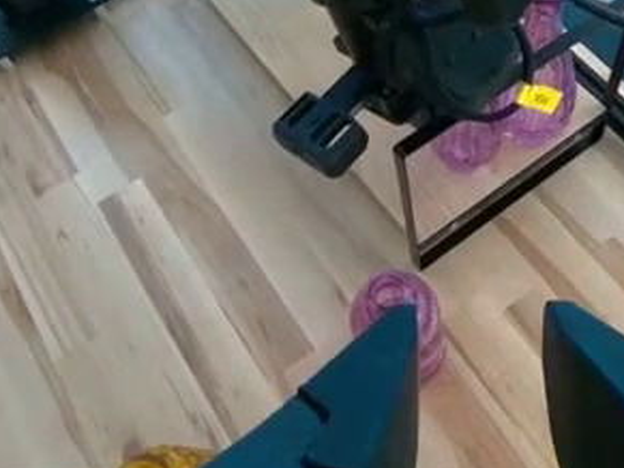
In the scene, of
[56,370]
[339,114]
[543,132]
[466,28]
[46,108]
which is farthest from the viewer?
[46,108]

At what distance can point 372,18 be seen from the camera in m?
0.369

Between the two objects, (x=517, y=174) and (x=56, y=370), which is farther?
(x=56, y=370)

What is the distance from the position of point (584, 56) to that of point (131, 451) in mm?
481

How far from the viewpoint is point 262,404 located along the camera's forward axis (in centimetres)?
54.2

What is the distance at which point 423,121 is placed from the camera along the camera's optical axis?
43.8cm

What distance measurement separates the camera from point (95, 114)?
27.45 inches

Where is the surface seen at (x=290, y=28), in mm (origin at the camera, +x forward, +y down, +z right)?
(643, -188, -17)

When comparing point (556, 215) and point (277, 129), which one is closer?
point (277, 129)

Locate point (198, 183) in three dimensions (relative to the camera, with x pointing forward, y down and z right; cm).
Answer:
(64.0, -4.5, -9.7)

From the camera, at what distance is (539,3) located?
0.430m

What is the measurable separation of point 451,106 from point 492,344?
0.725ft

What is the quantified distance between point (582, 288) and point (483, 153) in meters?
0.133

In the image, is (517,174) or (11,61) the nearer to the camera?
(517,174)

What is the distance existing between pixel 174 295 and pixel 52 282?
0.108m

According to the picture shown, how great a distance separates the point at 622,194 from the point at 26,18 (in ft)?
1.968

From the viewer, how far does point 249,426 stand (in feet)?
1.761

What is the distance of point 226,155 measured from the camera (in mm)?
647

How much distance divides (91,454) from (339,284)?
22.3cm

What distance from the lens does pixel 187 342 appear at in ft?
1.891

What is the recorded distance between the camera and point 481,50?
0.370 metres

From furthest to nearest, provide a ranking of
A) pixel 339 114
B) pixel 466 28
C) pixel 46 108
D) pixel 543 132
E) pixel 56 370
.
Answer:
1. pixel 46 108
2. pixel 56 370
3. pixel 543 132
4. pixel 339 114
5. pixel 466 28

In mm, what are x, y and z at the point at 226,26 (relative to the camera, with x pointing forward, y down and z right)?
(716, -209, -83)
